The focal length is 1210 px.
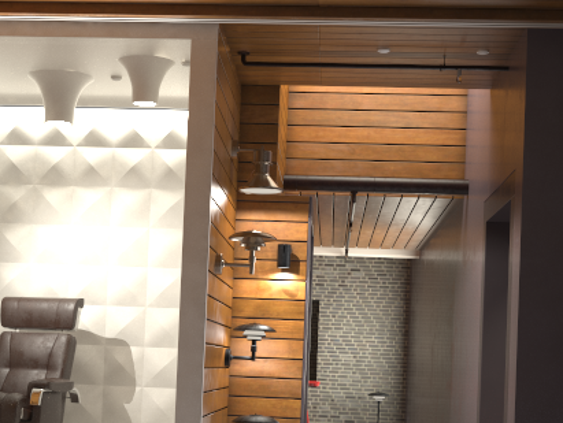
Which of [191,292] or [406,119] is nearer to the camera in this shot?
[191,292]

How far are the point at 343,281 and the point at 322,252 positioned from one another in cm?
172

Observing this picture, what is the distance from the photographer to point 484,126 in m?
8.59

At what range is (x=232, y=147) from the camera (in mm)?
7835

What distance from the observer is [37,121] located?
332 inches

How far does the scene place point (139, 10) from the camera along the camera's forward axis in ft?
21.6

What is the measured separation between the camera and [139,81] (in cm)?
718

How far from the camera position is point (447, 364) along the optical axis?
411 inches

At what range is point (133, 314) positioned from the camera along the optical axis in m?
8.24

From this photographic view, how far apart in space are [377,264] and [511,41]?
911 cm

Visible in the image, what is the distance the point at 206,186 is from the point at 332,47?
133 cm

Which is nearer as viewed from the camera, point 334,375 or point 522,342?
point 522,342

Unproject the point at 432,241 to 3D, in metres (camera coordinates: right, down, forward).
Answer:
(1.55, 0.32, 12.67)

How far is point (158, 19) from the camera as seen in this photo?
6.67 m

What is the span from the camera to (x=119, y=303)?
27.1 feet

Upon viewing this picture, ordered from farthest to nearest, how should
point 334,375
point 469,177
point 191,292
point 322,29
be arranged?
point 334,375
point 469,177
point 322,29
point 191,292

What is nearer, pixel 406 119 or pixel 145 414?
pixel 145 414

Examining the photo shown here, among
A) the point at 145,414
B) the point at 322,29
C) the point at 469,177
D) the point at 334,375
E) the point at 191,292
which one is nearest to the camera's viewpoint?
the point at 191,292

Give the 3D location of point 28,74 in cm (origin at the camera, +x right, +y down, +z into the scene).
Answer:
(-160, -86, 767)

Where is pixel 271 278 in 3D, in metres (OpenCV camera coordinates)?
(-0.07, 0.46, 8.28)

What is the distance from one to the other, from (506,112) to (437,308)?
4410 mm

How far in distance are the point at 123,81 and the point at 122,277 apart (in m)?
1.36

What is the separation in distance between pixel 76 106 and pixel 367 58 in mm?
2068
